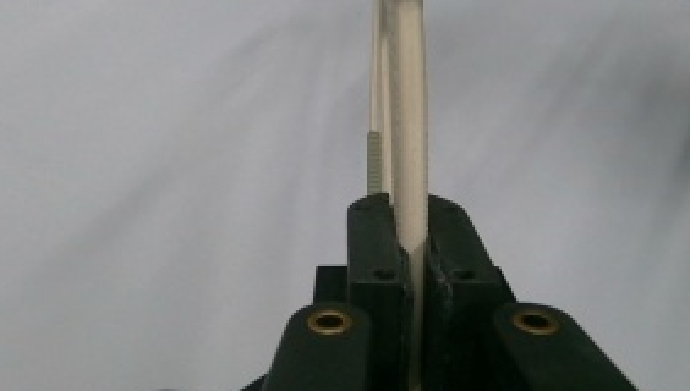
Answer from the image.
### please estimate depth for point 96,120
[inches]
about 12.0 inches

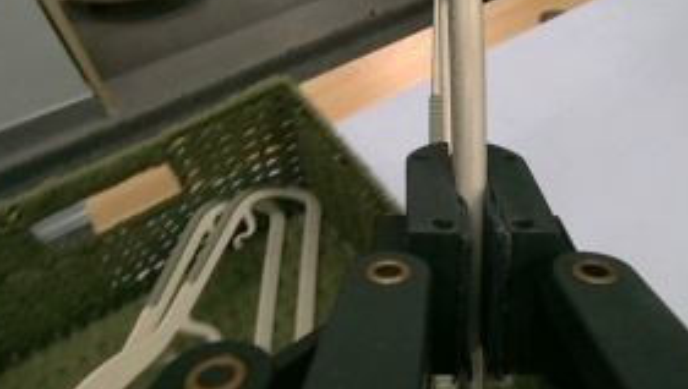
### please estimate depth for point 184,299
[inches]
about 12.6 inches

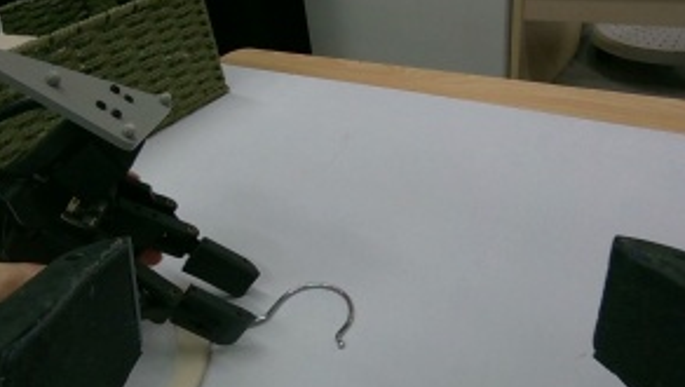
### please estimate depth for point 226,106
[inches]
about 21.4 inches

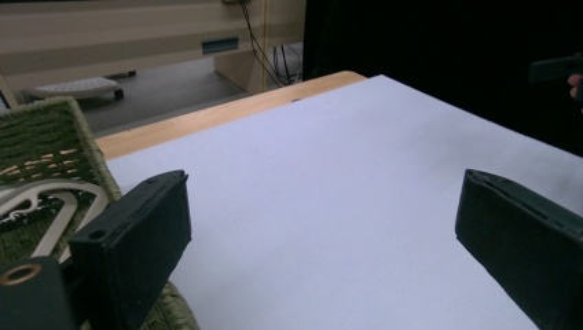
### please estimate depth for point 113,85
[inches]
about 65.8 inches

